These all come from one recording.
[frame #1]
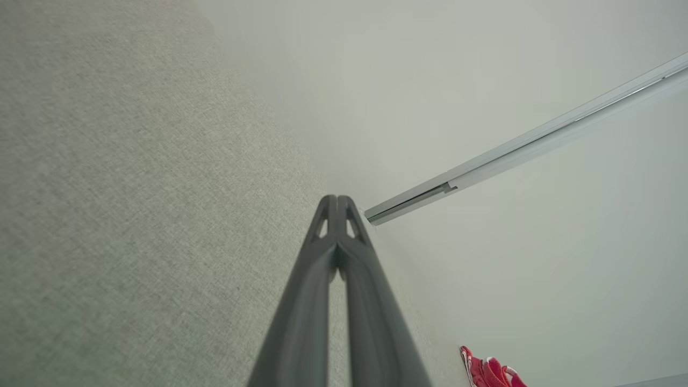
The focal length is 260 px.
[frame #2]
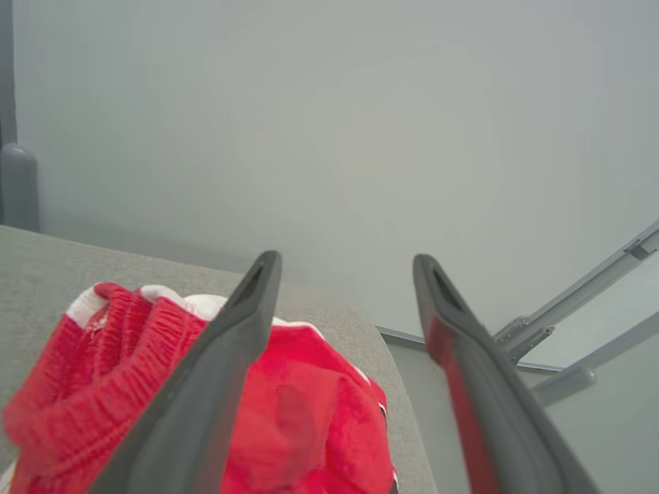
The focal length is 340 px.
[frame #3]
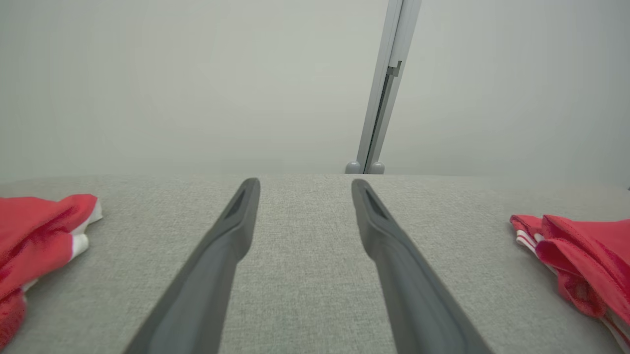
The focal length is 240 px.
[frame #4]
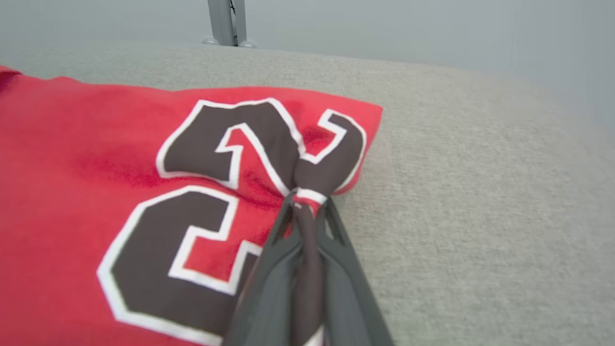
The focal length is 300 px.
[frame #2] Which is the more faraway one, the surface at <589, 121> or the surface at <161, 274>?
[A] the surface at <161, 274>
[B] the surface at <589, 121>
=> [B] the surface at <589, 121>
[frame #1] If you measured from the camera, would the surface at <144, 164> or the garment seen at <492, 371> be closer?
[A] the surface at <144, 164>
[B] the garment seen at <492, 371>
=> [A] the surface at <144, 164>
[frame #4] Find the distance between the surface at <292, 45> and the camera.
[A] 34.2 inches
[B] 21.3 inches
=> [B] 21.3 inches
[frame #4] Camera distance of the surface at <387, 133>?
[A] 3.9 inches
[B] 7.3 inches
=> [B] 7.3 inches
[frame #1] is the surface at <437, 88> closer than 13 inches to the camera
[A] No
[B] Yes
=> [A] No
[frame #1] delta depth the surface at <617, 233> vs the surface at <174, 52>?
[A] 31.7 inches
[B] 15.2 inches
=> [B] 15.2 inches
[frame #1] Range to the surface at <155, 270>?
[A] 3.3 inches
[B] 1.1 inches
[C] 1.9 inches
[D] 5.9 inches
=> [D] 5.9 inches
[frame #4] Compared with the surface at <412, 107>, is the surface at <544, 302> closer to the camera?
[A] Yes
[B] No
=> [A] Yes
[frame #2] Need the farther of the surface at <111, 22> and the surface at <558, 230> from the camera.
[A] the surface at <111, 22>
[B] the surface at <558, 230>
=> [B] the surface at <558, 230>
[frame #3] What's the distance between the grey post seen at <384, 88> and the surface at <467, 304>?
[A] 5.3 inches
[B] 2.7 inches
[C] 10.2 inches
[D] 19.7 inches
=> [D] 19.7 inches
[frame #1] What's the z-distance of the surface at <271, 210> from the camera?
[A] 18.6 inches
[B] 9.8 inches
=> [B] 9.8 inches
